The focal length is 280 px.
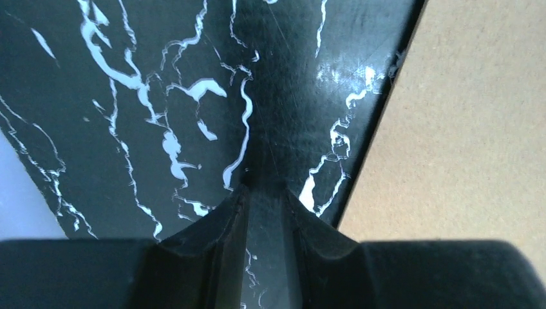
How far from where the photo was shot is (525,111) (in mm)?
115

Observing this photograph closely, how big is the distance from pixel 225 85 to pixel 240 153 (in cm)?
3.5

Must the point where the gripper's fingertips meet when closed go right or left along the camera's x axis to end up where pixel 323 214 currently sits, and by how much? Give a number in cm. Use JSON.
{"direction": "right", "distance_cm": 3.4}

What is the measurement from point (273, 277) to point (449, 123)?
0.490 feet

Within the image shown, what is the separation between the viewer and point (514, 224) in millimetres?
157

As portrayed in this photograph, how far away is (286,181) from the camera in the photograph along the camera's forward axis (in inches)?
5.68

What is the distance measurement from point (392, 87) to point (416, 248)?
0.09 meters

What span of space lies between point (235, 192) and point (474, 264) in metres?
0.11

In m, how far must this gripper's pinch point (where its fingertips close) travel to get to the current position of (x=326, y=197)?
0.03

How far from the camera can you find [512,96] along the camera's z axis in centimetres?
11.2

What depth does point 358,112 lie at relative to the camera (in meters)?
0.12

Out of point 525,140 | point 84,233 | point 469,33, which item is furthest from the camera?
point 84,233

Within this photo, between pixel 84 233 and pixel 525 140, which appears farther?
pixel 84 233

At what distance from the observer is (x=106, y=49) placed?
10.6 centimetres

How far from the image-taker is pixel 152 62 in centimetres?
10.9

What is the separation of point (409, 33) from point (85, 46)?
12.1cm

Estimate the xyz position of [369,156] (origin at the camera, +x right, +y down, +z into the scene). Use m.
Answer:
(0.048, -0.001, 0.131)

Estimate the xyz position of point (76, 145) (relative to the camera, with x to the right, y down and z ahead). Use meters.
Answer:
(-0.092, -0.006, 0.133)

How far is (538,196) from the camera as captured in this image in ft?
0.47

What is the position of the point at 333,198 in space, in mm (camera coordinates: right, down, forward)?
(35, 22, 151)

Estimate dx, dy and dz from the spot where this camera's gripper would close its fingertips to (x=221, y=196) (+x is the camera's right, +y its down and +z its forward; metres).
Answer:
(-0.023, 0.004, 0.003)

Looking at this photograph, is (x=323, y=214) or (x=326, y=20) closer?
(x=326, y=20)

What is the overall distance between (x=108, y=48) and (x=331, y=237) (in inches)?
4.16

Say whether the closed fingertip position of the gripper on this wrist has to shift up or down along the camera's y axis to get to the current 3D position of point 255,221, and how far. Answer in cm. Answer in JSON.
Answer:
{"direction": "down", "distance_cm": 2.0}

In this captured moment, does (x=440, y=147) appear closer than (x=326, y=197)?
Yes

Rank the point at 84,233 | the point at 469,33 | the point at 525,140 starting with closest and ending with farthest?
1. the point at 469,33
2. the point at 525,140
3. the point at 84,233

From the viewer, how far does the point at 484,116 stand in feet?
0.39
